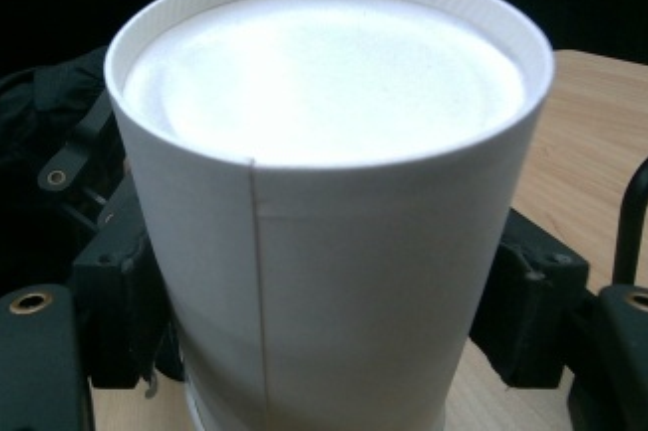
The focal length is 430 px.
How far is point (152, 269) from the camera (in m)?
0.075
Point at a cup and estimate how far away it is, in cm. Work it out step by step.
Pixel: (328, 86)
Endpoints: (140, 195), (511, 195)
Apparent size = 511 - 140 = 371 px
Actual size ≈ 4.9 cm
Depth = focal length × actual size / apparent size = 430 × 4.9 / 371 = 5.7 cm
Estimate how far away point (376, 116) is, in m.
0.056
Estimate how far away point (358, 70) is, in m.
0.062
